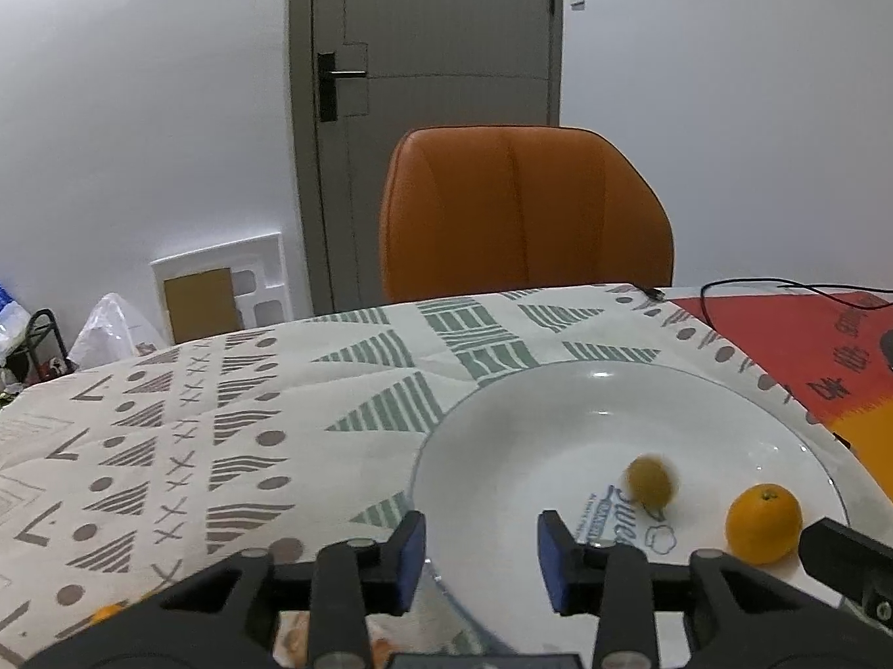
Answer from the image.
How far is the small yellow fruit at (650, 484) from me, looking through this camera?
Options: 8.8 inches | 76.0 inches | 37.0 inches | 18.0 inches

8.8 inches

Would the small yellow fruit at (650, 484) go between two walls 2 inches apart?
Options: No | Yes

Yes

